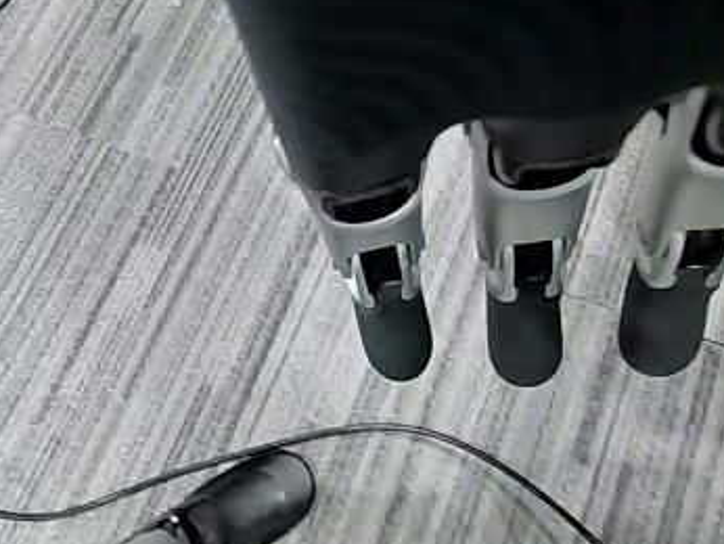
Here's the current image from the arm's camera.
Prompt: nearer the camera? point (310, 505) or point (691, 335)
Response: point (691, 335)

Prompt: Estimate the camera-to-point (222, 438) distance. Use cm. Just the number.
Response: 56.6

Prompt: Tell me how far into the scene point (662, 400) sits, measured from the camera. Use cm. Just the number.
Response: 57.6

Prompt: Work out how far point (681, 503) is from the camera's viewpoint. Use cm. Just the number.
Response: 54.9

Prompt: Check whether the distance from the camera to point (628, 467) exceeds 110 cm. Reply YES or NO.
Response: NO

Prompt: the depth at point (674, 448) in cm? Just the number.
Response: 56.4

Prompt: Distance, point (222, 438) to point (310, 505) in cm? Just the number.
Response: 9.8

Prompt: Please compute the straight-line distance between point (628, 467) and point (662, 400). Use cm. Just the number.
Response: 6.3

